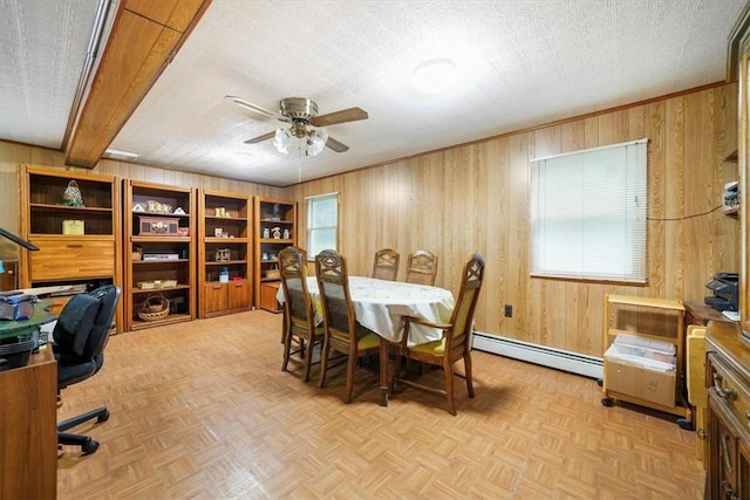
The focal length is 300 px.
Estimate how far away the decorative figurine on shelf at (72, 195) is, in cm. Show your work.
Endpoints: (73, 179), (73, 207)
True size: about 32.9 cm
Apparent size = 207 - 179 = 28 px
Depth = focal length * true size / apparent size = 300 * 32.9 / 28 = 352.5 cm
